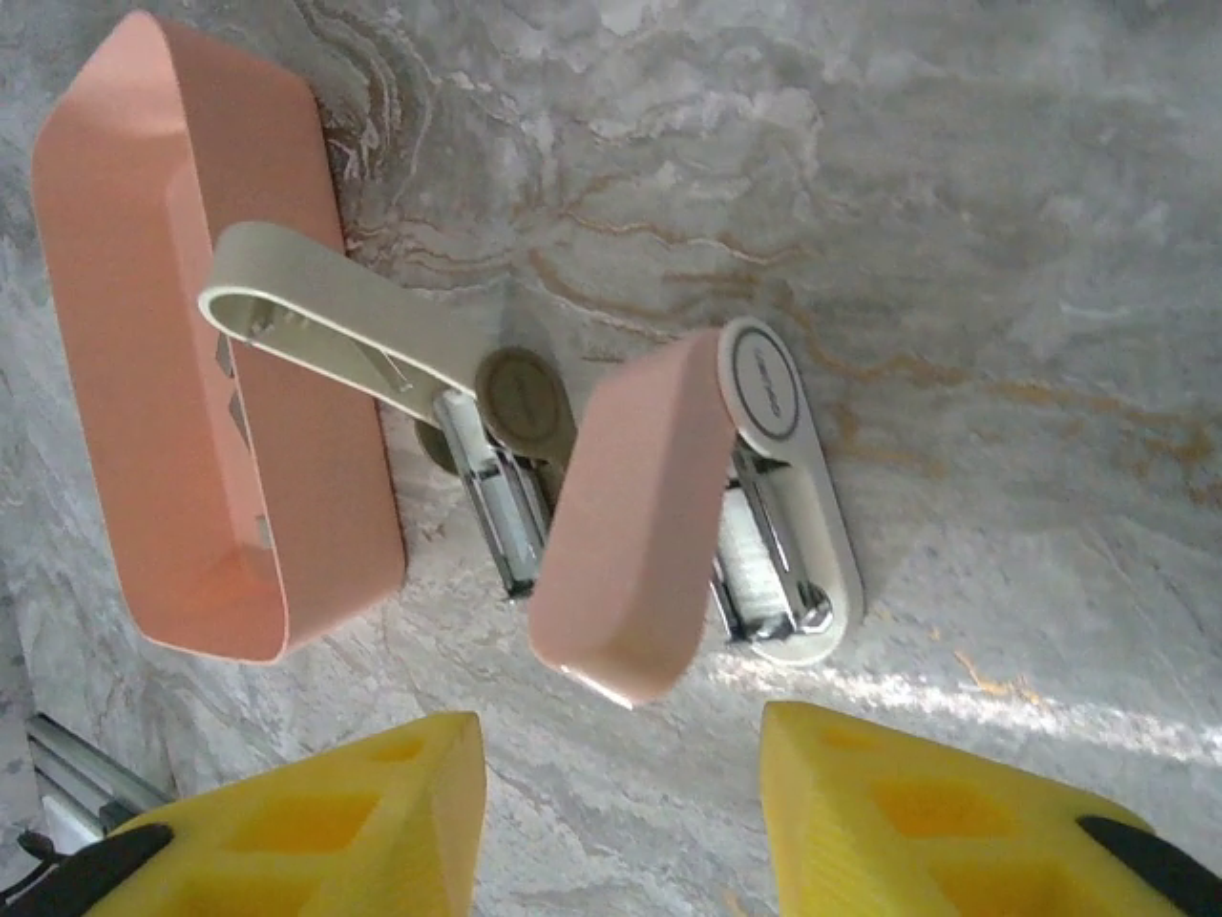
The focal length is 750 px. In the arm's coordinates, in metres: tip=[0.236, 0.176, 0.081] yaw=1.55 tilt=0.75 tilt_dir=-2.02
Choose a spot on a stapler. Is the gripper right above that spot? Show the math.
Stapler: at (764, 478)
Spot straight below the gripper: (808, 620)
Offset right in the image ≈ -0.010 m
Offset up in the image ≈ 0.024 m
Image right, in the arm's axes = (cos(yaw), sin(yaw)) = (cos(1.55), sin(1.55)) = (0.021, 1.000)
Image up, in the arm's axes = (-sin(yaw), cos(yaw)) = (-1.000, 0.021)
Move = offset right · image right + offset up · image up = -0.010 · (0.021, 1.000) + 0.024 · (-1.000, 0.021) = (-0.024, -0.009) m
Goal = tip + move = (0.236, 0.176) + (-0.024, -0.009) = (0.212, 0.167) m
Length of the move = √((-0.024)² + (-0.009)²) = 0.026 m
Lined up (within 0.02 m)? 0.026 ≥ 0.02, so no
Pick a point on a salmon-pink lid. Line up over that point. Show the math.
Salmon-pink lid: at (640, 516)
Spot straight below the gripper: (808, 620)
Offset right in the image ≈ -0.010 m
Offset up in the image ≈ 0.024 m
Image right, in the arm's axes = (cos(yaw), sin(yaw)) = (cos(1.55), sin(1.55)) = (0.021, 1.000)
Image up, in the arm's axes = (-sin(yaw), cos(yaw)) = (-1.000, 0.021)
Move = offset right · image right + offset up · image up = -0.010 · (0.021, 1.000) + 0.024 · (-1.000, 0.021) = (-0.024, -0.009) m
Goal = tip + move = (0.236, 0.176) + (-0.024, -0.009) = (0.212, 0.167) m
Length of the move = √((-0.024)² + (-0.009)²) = 0.026 m
Lined up to begin with (within 0.02 m)? 0.026 ≥ 0.02, so no
